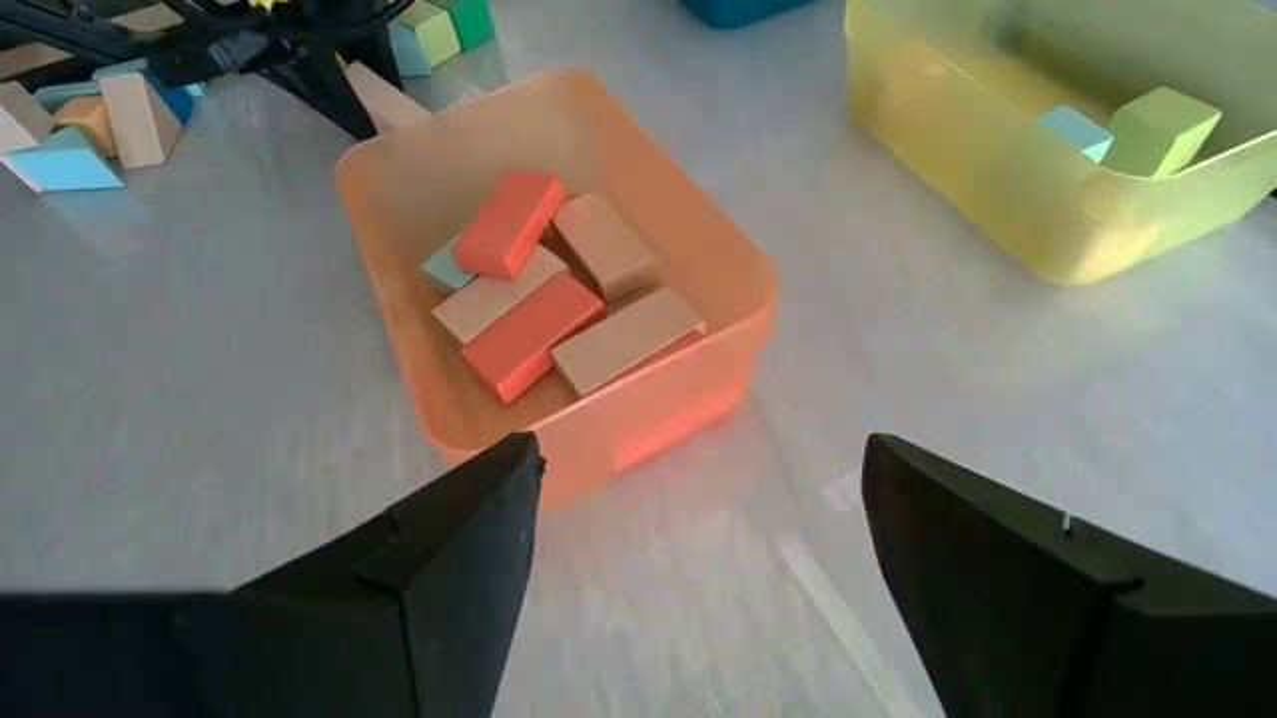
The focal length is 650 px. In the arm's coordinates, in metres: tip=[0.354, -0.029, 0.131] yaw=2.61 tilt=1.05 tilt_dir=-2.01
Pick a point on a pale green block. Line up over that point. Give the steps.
Pale green block: pixel (1164, 122)
Going straight down, the gripper lands at: (736, 668)
Error right in the image ~ 0.214 m
Error up in the image ~ 0.213 m
Image right, in the arm's axes = (cos(yaw), sin(yaw)) = (cos(2.61), sin(2.61)) = (-0.862, 0.507)
Image up, in the arm's axes = (-sin(yaw), cos(yaw)) = (-0.507, -0.862)
Move = error right * image right + error up * image up = 0.214 * (-0.862, 0.507) + 0.213 * (-0.507, -0.862) = (-0.292, -0.075) m
Goal = tip + move = (0.354, -0.029) + (-0.292, -0.075) = (0.062, -0.104) m
Distance to move = sqrt((-0.292)**2 + (-0.075)**2) = 0.301 m
Already lined up (within 0.02 m)? 0.301 >= 0.02, so no
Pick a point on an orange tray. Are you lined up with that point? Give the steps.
Orange tray: pixel (551, 126)
Going straight down, the gripper lands at: (736, 668)
Error right in the image ~ -0.067 m
Error up in the image ~ 0.239 m
Image right, in the arm's axes = (cos(yaw), sin(yaw)) = (cos(2.61), sin(2.61)) = (-0.862, 0.507)
Image up, in the arm's axes = (-sin(yaw), cos(yaw)) = (-0.507, -0.862)
Move = error right * image right + error up * image up = -0.067 * (-0.862, 0.507) + 0.239 * (-0.507, -0.862) = (-0.063, -0.240) m
Goal = tip + move = (0.354, -0.029) + (-0.063, -0.240) = (0.291, -0.269) m
Distance to move = sqrt((-0.063)**2 + (-0.240)**2) = 0.248 m
Lined up (within 0.02 m)? 0.248 >= 0.02, so no
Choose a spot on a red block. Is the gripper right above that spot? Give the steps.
Red block: pixel (499, 240)
Going straight down, the gripper lands at: (736, 668)
Error right in the image ~ -0.090 m
Error up in the image ~ 0.175 m
Image right, in the arm's axes = (cos(yaw), sin(yaw)) = (cos(2.61), sin(2.61)) = (-0.862, 0.507)
Image up, in the arm's axes = (-sin(yaw), cos(yaw)) = (-0.507, -0.862)
Move = error right * image right + error up * image up = -0.090 * (-0.862, 0.507) + 0.175 * (-0.507, -0.862) = (-0.011, -0.196) m
Goal = tip + move = (0.354, -0.029) + (-0.011, -0.196) = (0.343, -0.225) m
Distance to move = sqrt((-0.011)**2 + (-0.196)**2) = 0.196 m
Lined up (within 0.02 m)? 0.196 >= 0.02, so no
